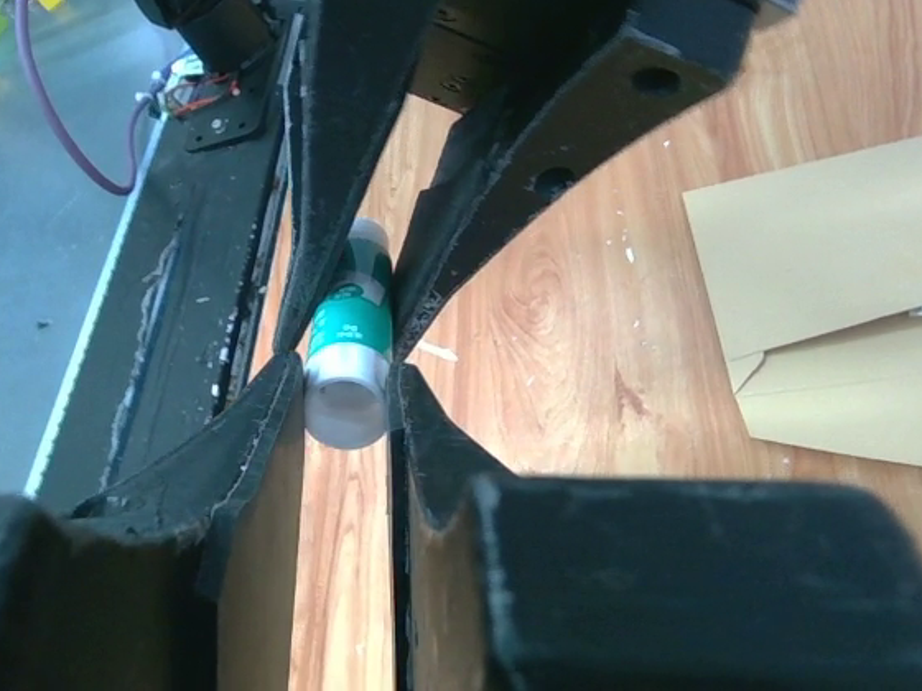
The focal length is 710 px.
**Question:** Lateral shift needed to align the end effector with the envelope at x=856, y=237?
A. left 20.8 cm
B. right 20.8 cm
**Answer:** B

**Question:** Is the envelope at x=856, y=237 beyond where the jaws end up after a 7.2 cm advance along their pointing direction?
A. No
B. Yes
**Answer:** B

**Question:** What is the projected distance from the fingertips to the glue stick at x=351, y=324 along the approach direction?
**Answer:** 1.2 cm

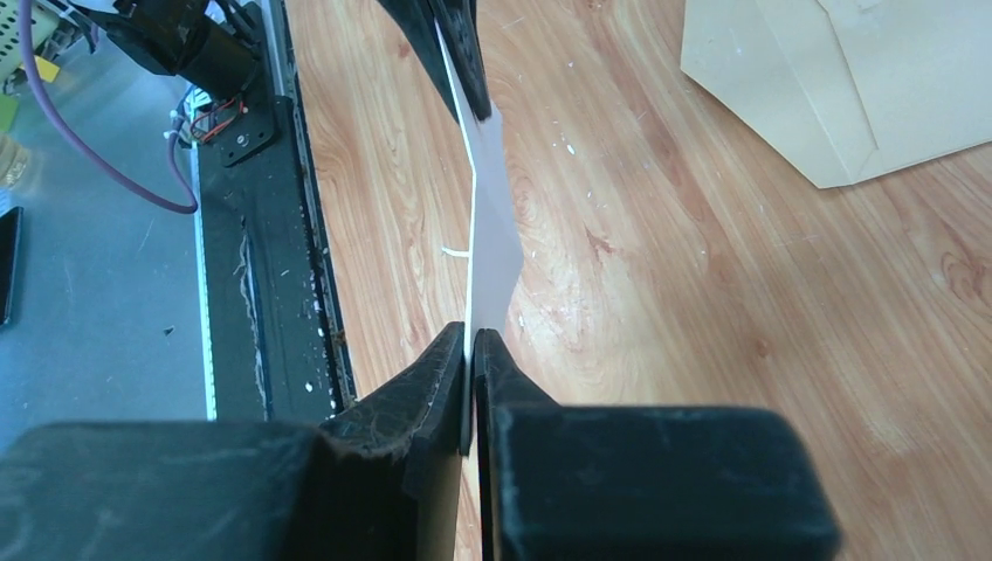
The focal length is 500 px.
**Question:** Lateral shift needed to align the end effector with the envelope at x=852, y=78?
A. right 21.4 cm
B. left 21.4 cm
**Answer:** A

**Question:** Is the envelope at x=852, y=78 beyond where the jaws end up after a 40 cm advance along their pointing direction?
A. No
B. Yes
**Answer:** A

